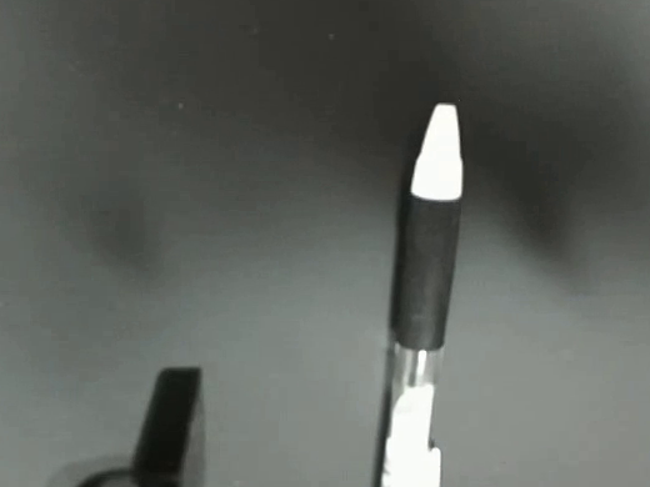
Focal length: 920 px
Q: Measure how far pixel column 605, row 204 and pixel column 159, row 211 are from each other. (Unit: mm)
A: It comes to 100 millimetres.
Q: How far are pixel column 79, row 458 and pixel column 458, row 286 from each other (mm)?
A: About 100 millimetres apart.
Q: What's the 3D distance pixel column 305, row 169 to pixel column 95, row 145 (mm)?
A: ~45 millimetres
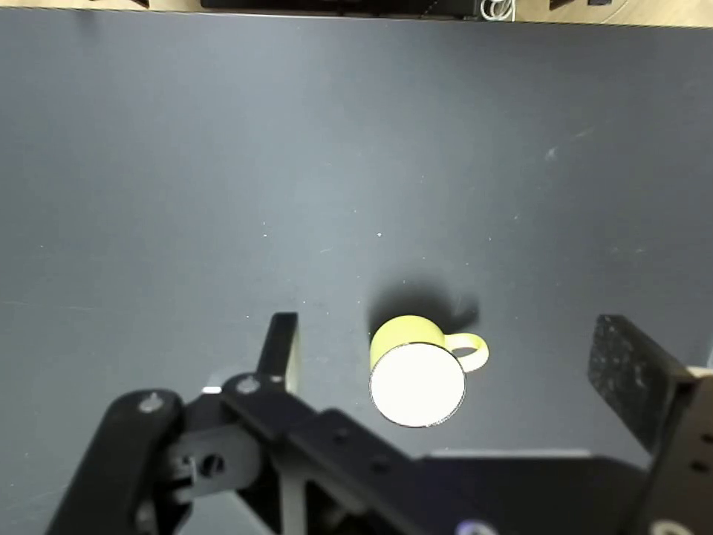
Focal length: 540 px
Q: Measure how far pixel column 540, row 254 and pixel column 579, row 406 are from each other. (Unit: mm)
A: It comes to 201 millimetres.
Q: How far are pixel column 685, row 160 and pixel column 70, row 448 from each other (mm)?
A: About 763 millimetres apart.
Q: What's the 3D distance pixel column 323, row 391 to pixel column 186, row 377 (mm)?
A: ~160 millimetres
